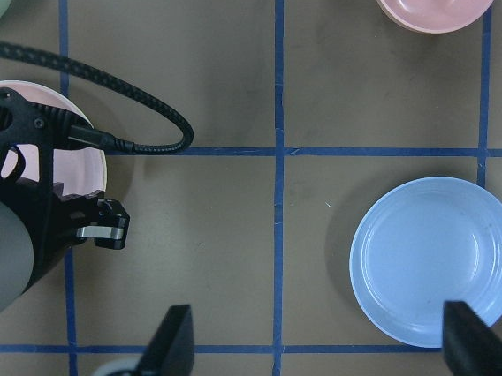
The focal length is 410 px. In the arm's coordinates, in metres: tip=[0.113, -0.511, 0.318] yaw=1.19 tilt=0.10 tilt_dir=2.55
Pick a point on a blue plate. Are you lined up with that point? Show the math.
Blue plate: at (438, 241)
Spot straight below the gripper: (290, 209)
Error right in the picture ≈ 0.173 m
Error up in the picture ≈ -0.043 m
Picture right, in the arm's axes = (cos(yaw), sin(yaw)) = (cos(1.19), sin(1.19)) = (0.372, 0.928)
Picture up, in the arm's axes = (-sin(yaw), cos(yaw)) = (-0.928, 0.372)
Move = error right * picture right + error up * picture up = 0.173 * (0.372, 0.928) + (-0.043) * (-0.928, 0.372) = (0.104, 0.145) m
Target = tip + move = (0.113, -0.511) + (0.104, 0.145) = (0.217, -0.366) m
Distance to move = sqrt(0.104^2 + 0.145^2) = 0.178 m
Lined up (within 0.02 m)? 0.178 >= 0.02, so no
